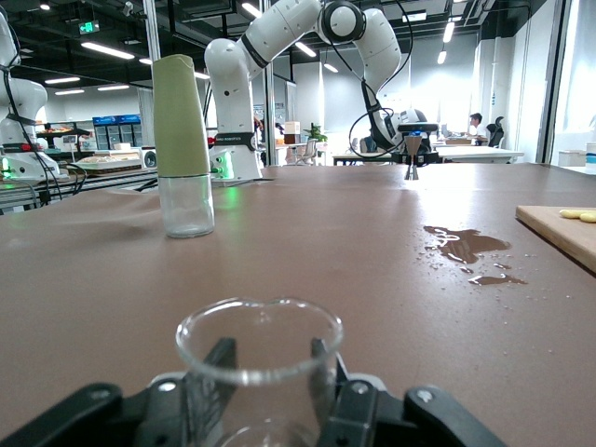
Query: How far is the spot at (354, 275) from me, looking through this camera? Answer in a sentence.
Result: The range from the camera to the spot at (354, 275) is 13.4 inches.
Query: Is the spot at (549, 119) in excess of 29 inches from the lens? Return a boolean.
Result: True
Query: Report the depth value at the spot at (564, 266). Answer in a sentence.
Result: The spot at (564, 266) sits 13.6 inches from the camera.
